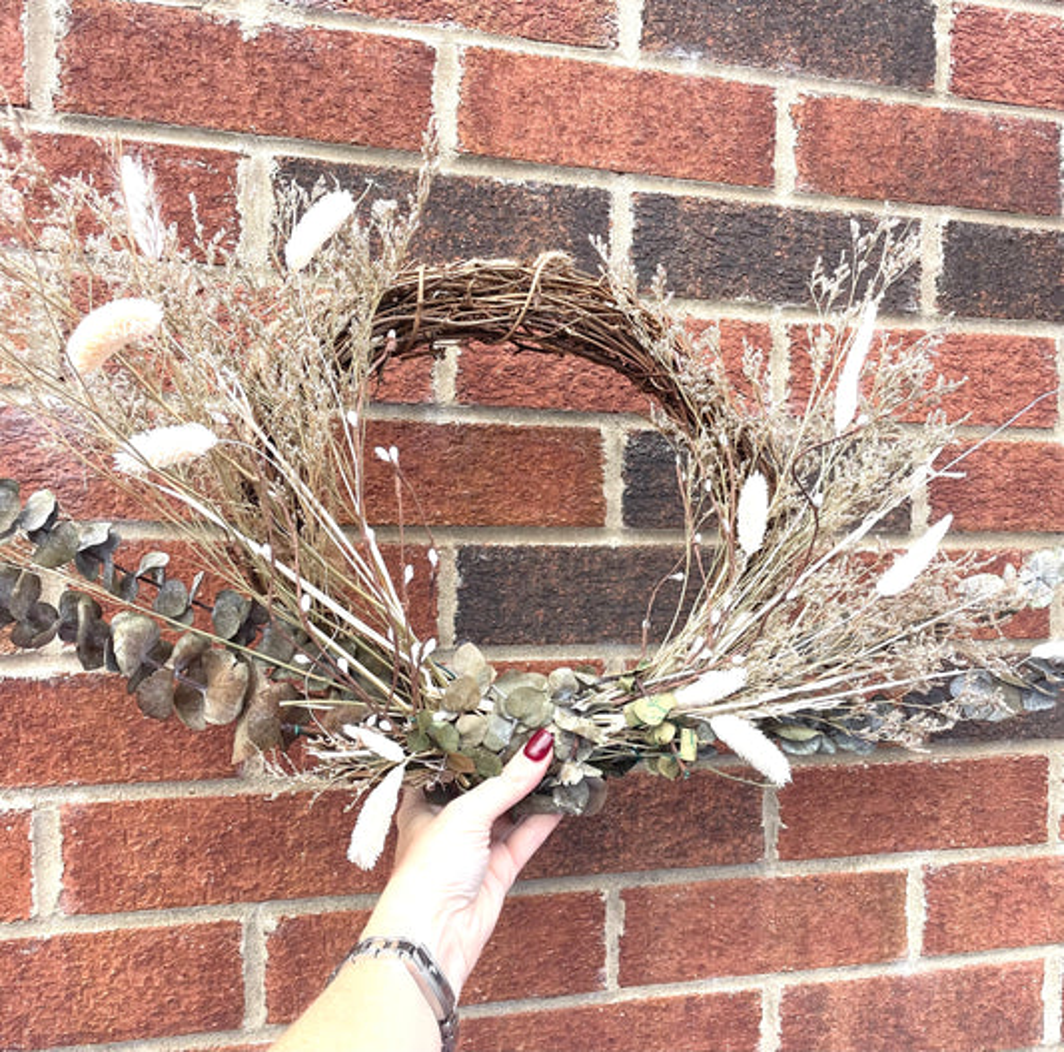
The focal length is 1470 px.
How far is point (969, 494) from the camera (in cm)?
98.5
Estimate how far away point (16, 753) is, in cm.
86.5
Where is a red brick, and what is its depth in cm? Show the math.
Position in the image: (502, 973)
Edges: (270, 965), (601, 945)
Span in pixels = √((601 - 270)² + (965 - 945)²) = 332 px
Physical span ≈ 21.2 cm
Distance from the camera = focal length · physical span / span in pixels = 1470 · 21.2 / 332 = 93.9 cm
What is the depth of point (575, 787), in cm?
76.0
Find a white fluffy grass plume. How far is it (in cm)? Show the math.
Position in the image: (110, 332)
Edges: (68, 358), (156, 304)
Span in pixels = √((156 - 68)² + (358 - 304)²) = 103 px
Physical span ≈ 4.6 cm
Distance from the camera = focal length · physical span / span in pixels = 1470 · 4.6 / 103 = 65.7 cm
